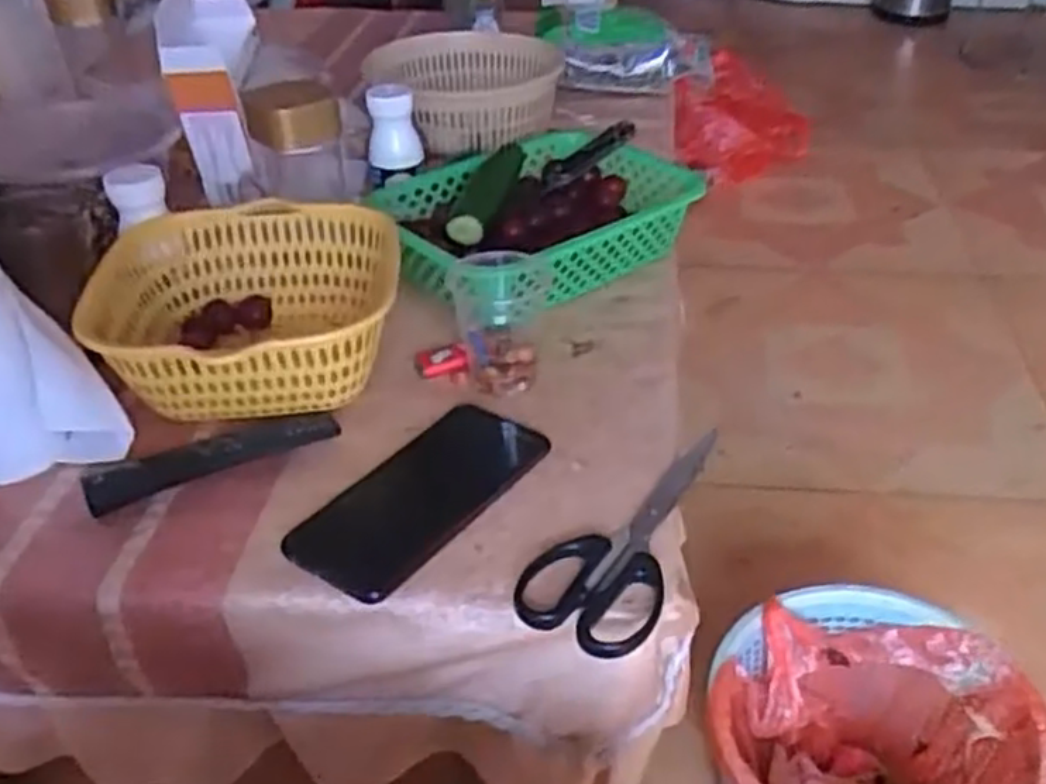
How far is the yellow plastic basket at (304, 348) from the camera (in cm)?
65.7
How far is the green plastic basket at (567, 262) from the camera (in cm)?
79.0
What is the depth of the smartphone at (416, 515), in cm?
56.7
